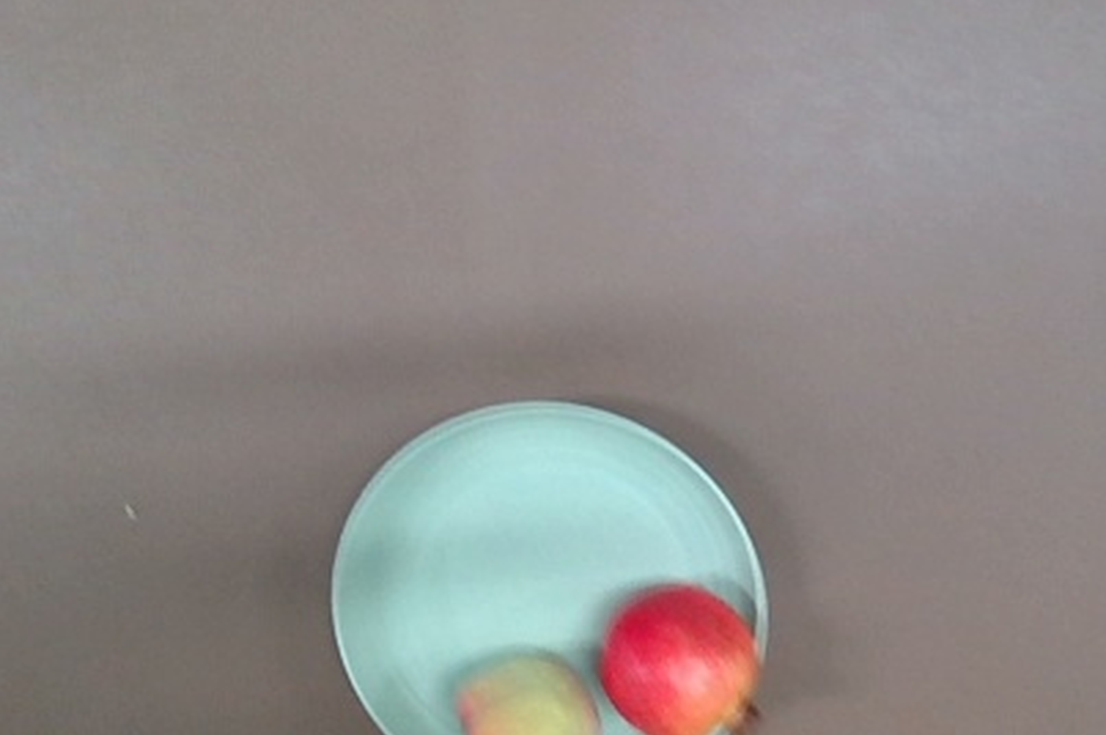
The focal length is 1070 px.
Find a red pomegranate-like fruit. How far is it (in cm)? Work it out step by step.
Location: (681, 656)
Edges: (602, 665), (758, 665)
Apparent size = 758 − 602 = 156 px
Actual size ≈ 7.8 cm
Distance from the camera = focal length × actual size ÷ apparent size = 1070 × 7.8 ÷ 156 = 53.5 cm
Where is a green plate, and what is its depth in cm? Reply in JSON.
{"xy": [506, 533], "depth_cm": 56.7}
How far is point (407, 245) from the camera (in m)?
0.535
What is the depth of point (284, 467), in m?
0.564
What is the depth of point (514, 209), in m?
0.530
